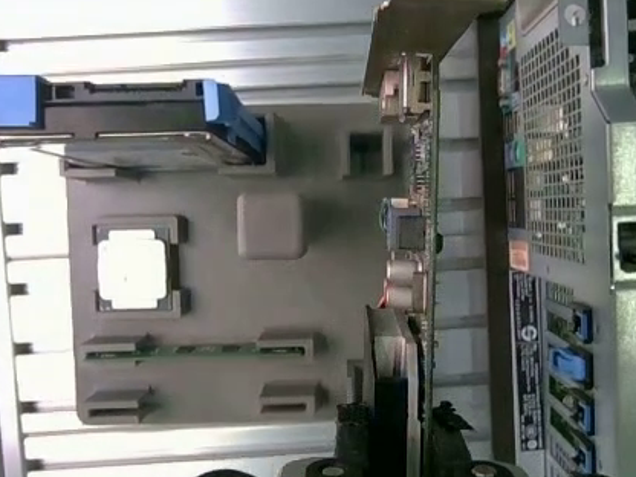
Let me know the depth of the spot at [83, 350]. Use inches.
15.2
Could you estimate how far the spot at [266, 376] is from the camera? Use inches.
15.9
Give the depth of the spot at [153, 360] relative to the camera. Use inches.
15.1
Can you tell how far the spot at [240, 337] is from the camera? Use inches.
16.0
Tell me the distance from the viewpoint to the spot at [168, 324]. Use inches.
16.0
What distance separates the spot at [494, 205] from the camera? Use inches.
15.0
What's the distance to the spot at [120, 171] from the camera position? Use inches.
14.6
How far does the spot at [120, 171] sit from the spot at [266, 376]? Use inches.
6.3
